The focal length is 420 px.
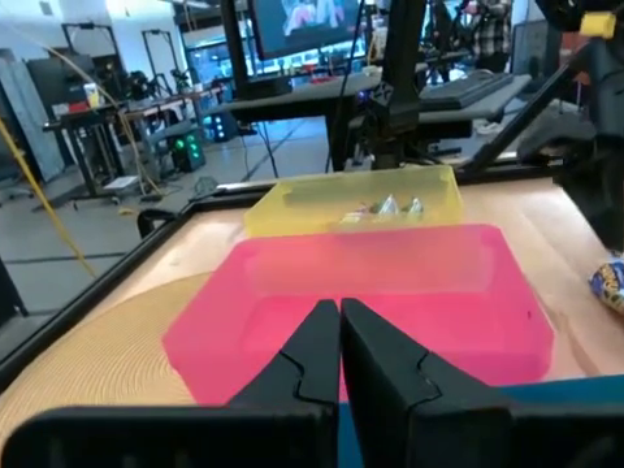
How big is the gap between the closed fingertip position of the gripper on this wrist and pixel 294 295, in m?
0.345

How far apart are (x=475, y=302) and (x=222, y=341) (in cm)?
23.2

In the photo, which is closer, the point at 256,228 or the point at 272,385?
the point at 272,385

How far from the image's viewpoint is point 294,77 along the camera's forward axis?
4.076 feet

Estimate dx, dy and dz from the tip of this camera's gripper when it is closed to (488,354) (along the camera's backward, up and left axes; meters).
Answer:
(-0.125, -0.046, -0.091)

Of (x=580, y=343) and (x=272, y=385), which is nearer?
(x=272, y=385)

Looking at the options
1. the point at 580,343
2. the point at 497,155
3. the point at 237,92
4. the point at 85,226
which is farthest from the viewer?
the point at 85,226

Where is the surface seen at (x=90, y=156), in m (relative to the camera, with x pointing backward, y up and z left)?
(-4.106, 0.773, 2.215)

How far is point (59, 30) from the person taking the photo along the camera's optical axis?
440.6 centimetres

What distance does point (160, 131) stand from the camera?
4286 millimetres

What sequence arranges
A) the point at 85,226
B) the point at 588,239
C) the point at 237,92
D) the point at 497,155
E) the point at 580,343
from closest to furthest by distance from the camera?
the point at 580,343 → the point at 588,239 → the point at 497,155 → the point at 237,92 → the point at 85,226

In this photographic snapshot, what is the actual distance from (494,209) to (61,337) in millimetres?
565

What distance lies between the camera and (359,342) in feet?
0.270

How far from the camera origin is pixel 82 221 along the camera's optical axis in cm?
377.4

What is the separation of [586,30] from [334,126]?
742 millimetres

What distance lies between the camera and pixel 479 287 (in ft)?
1.314

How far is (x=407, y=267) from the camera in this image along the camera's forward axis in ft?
1.364

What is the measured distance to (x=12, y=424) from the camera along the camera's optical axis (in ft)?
1.080

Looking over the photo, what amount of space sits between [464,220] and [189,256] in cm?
38.7

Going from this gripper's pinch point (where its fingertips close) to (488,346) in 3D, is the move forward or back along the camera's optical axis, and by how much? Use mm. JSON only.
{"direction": "forward", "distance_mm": 226}

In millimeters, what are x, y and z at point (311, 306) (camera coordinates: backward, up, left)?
(-429, -74, 1)

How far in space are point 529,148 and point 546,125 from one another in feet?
0.075

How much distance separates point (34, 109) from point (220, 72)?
199.8cm

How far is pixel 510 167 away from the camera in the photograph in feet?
2.300

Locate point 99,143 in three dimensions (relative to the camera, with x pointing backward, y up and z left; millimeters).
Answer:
(-4085, 897, 2111)

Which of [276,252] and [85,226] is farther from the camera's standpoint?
[85,226]

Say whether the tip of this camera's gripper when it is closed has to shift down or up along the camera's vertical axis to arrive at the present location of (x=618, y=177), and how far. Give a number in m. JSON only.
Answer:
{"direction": "up", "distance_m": 0.064}
